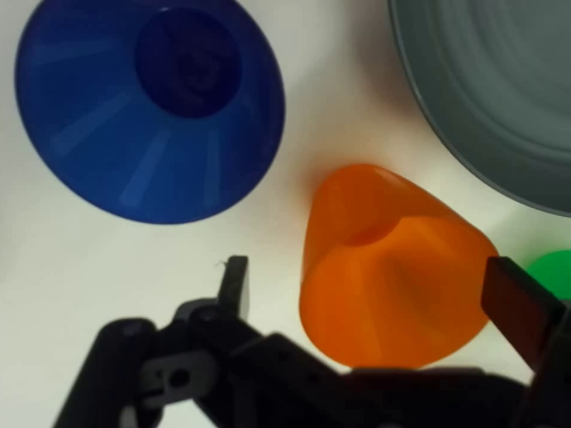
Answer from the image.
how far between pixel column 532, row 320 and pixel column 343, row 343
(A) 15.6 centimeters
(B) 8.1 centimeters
B
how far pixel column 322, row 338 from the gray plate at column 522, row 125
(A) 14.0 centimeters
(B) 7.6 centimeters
A
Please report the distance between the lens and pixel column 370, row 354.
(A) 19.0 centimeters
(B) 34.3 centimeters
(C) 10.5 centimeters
A
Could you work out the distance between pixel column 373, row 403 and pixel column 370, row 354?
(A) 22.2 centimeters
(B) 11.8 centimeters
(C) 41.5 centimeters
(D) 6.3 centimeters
B
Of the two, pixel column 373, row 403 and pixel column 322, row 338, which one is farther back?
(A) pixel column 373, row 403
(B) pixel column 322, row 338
B
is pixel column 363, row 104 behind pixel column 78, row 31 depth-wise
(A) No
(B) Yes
B
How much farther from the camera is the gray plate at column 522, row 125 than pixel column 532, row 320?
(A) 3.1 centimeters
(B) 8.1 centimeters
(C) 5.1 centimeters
B
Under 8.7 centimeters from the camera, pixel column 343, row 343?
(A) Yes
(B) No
B
